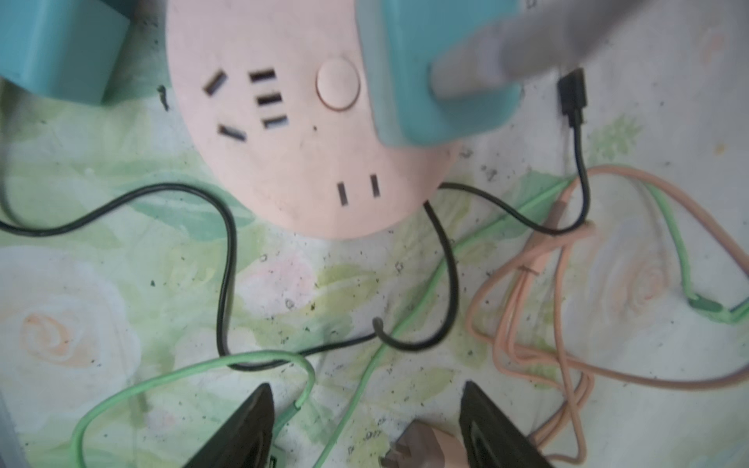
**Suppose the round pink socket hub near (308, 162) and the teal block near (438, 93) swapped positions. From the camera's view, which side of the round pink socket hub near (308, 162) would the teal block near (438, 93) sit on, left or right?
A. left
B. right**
A

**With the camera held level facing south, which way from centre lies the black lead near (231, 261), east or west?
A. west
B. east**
B

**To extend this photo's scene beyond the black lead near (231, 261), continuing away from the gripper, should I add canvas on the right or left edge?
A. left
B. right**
A

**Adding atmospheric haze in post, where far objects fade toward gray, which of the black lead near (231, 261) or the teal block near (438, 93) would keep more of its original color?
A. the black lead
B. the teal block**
B

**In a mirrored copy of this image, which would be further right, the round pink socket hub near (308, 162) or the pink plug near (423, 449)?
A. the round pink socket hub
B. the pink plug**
A

